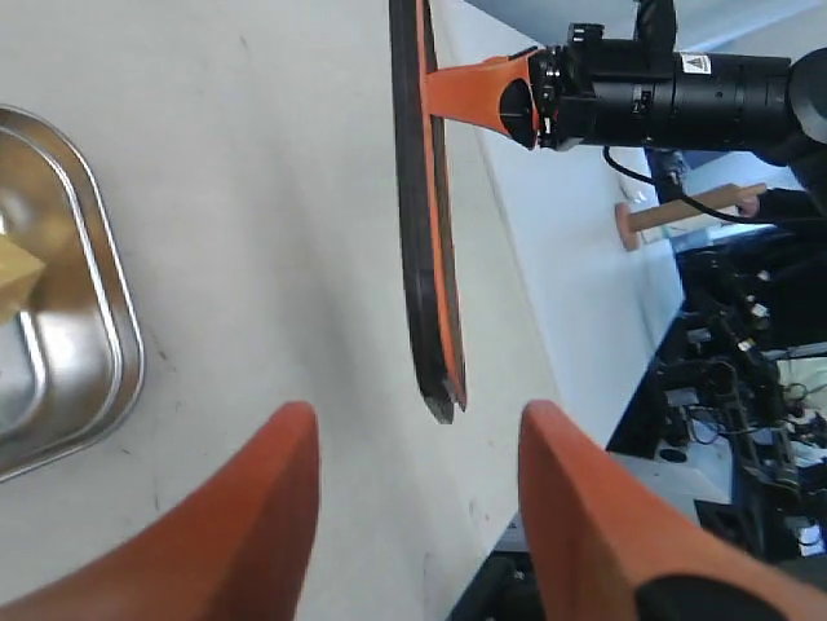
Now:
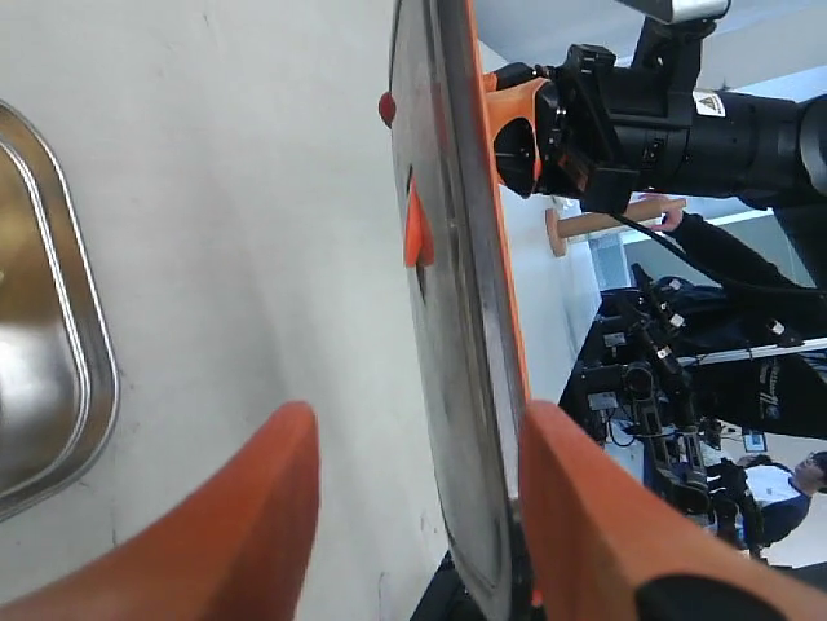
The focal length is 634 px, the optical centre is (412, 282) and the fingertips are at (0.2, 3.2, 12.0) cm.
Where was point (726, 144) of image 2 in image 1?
[712, 97]
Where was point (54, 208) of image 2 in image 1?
[89, 209]
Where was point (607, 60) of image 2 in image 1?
[597, 30]
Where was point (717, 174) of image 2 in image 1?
[711, 125]
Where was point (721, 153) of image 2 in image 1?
[708, 105]
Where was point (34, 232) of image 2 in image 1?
[73, 230]
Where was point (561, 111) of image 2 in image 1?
[554, 73]
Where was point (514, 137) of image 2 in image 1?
[517, 97]
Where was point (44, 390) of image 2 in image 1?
[84, 363]
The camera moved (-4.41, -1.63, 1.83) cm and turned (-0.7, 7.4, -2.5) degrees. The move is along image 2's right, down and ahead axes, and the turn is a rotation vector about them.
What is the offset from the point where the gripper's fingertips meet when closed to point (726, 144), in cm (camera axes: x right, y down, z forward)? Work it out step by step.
Match in image 1: (712, 97)
Lens distortion: small
Without the rotation = (712, 97) rotated by (0.7, -7.4, 2.5) degrees = (625, 109)
Disparity in x = 625 - 726 = -101 px
Pixels from centre = 625 - 412 = 213 px
Depth = (focal length * move right - pixels from centre * move ahead) / disparity = (634 * (-4.41) - 213 * 1.83) / (-101) = (-2795.94 - 389.79) / (-101) = -3185.73 / (-101) = 31.5 cm
Right of the camera ~ 15.5 cm
Down from the camera ~ -6.8 cm
Offset = (right, down, depth) - fingertips = (15.5, -6.8, 31.5) - (0.2, 3.2, 12.0) = (15.3, -10.0, 19.5) cm
Between the fingers? no
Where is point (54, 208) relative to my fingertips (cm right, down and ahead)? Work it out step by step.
Match in image 1: (89, 209)
Lens distortion: small
Without the rotation = (89, 209) rotated by (0.7, -7.4, 2.5) degrees = (-19, 178)
Disparity in x = -19 - 54 = -73 px
Pixels from centre = -19 - 412 = -431 px
Depth = (focal length * move right - pixels from centre * move ahead) / disparity = (634 * (-4.41) - (-431) * 1.83) / (-73) = (-2795.94 - (-788.73)) / (-73) = -2007.21 / (-73) = 27.5 cm
Right of the camera ~ -15.3 cm
Down from the camera ~ -3.1 cm
Offset = (right, down, depth) - fingertips = (-15.3, -3.1, 27.5) - (0.2, 3.2, 12.0) = (-15.5, -6.3, 15.5) cm
Between the fingers? no
